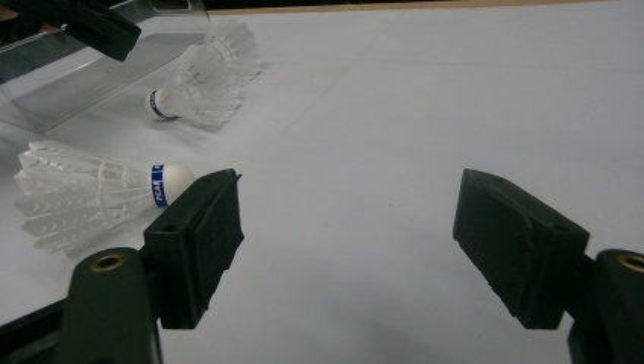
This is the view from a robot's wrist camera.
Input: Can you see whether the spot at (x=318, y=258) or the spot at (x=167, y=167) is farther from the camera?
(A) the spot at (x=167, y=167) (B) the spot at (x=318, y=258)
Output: A
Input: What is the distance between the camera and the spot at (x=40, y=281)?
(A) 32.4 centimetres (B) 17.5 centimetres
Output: B
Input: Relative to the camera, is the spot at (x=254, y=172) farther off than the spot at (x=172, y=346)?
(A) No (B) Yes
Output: B
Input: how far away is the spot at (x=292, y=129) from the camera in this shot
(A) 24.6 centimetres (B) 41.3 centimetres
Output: A
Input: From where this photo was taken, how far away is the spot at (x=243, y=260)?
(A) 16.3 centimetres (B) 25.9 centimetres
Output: A
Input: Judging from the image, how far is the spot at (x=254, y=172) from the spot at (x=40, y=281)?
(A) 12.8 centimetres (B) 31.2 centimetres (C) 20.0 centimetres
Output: A
